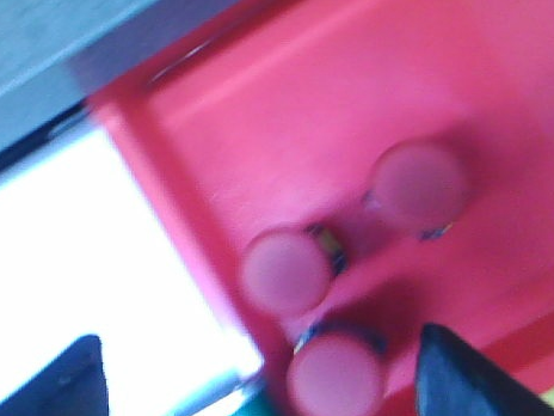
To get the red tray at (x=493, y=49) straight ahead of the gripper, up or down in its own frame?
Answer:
up
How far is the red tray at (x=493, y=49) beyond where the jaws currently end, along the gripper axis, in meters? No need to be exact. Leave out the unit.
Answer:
0.21
